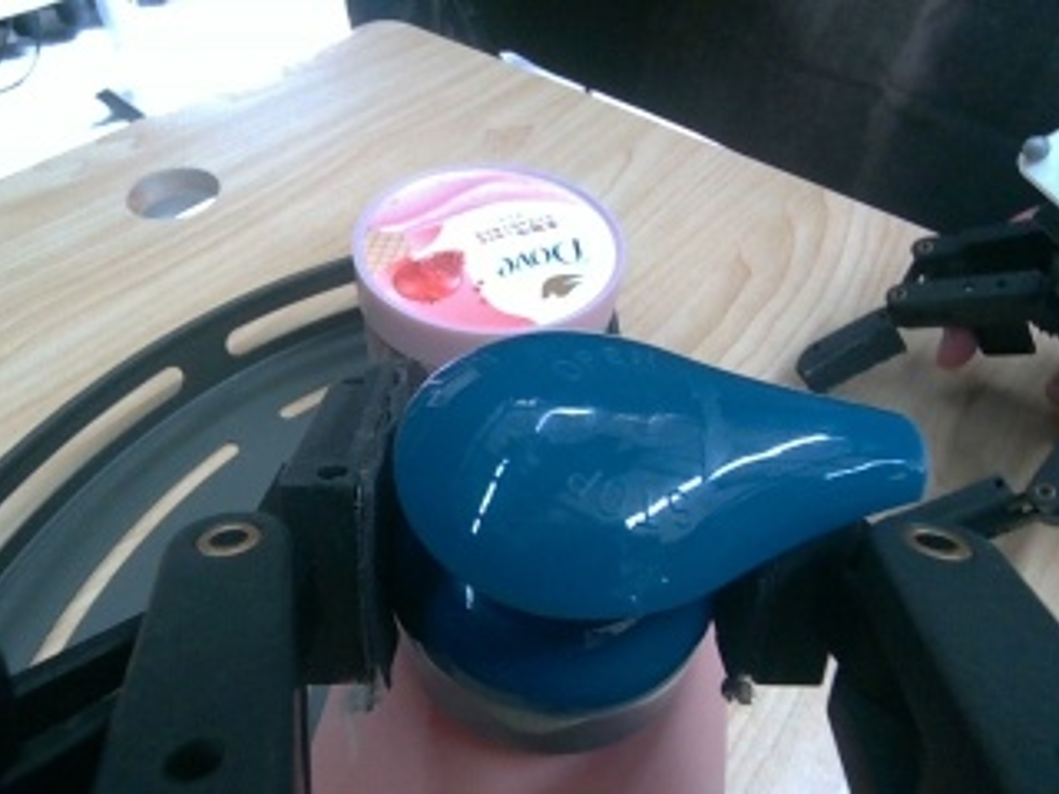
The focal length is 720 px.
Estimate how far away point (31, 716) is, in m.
0.063
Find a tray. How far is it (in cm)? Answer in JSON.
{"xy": [84, 481], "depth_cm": 26.4}
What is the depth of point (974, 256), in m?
0.270
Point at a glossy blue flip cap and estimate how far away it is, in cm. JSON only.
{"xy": [633, 474], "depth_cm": 7.5}
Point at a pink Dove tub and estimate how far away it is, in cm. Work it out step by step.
Position in the image: (484, 259)
Opposite edges: (359, 288), (617, 227)
Span in the image = √((617 − 359)² + (288 − 227)²) = 265 px
Actual span ≈ 9.6 cm
Depth = focal length × actual span ÷ span in the image = 720 × 9.6 ÷ 265 = 26.1 cm
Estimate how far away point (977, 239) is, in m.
0.267
